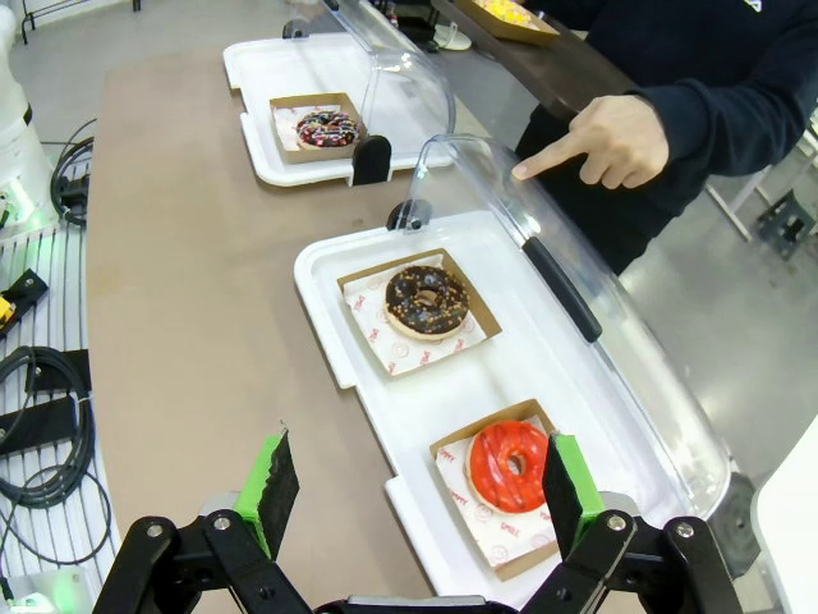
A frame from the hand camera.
**Question:** Does the chocolate donut near 427,301 surpass 2 inches in width? (Y/N)
**Answer:** Y

**Question:** Which is more close to camera, the chocolate donut near 427,301 or the cardboard tray near 339,99?
**Answer:** The chocolate donut is nearer the lens.

